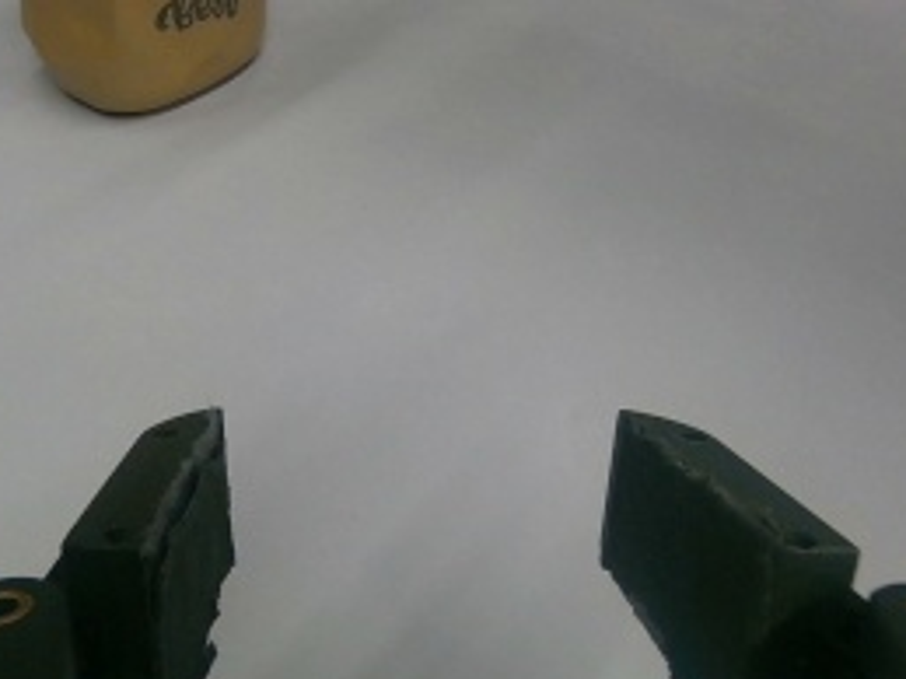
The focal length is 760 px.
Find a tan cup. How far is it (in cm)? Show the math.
Position in the image: (134, 54)
Edge pixels: (43, 56), (253, 56)
Size in pixels = 253 - 43 = 210 px
Actual size ≈ 7.2 cm
Distance = focal length × actual size / size in pixels = 760 × 7.2 / 210 = 26.1 cm
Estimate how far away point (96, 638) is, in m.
0.072
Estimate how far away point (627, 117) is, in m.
0.282
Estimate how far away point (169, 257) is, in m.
0.232
